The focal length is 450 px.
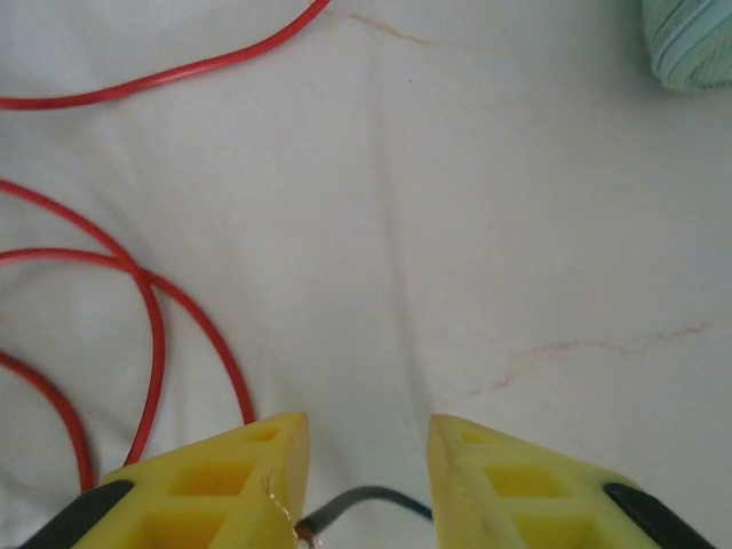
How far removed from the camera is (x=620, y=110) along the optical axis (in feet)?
0.472

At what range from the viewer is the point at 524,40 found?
0.472ft

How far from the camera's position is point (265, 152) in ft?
0.438

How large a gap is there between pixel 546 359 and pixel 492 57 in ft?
0.315

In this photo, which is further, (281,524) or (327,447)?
(327,447)

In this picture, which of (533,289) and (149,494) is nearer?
(149,494)

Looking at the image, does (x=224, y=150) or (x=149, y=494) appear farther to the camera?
(x=224, y=150)

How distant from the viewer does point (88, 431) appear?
4.79 inches

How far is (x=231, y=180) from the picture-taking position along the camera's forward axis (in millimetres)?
132

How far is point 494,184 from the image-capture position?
138 millimetres

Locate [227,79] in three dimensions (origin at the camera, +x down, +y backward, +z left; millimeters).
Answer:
(-59, -135, 41)

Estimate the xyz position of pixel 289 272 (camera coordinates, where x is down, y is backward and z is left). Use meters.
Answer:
(-0.001, -0.131, 0.021)

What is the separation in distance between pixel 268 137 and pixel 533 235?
0.281 feet

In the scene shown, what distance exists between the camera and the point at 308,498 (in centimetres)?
12.5

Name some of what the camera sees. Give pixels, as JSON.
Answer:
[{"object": "black cable", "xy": [368, 493]}]

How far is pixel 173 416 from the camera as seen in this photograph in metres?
0.124

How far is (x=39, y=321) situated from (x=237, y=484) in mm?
88

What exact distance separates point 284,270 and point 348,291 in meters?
0.020
